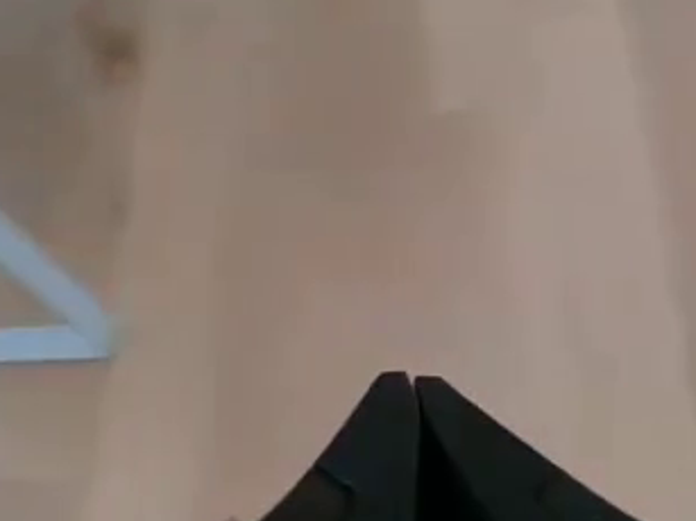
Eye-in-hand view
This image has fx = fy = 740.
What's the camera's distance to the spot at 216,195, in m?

0.334

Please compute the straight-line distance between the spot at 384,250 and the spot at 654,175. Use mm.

120

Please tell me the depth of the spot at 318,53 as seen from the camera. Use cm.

36.2

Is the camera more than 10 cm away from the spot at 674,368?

Yep.

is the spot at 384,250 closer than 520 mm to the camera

Yep.

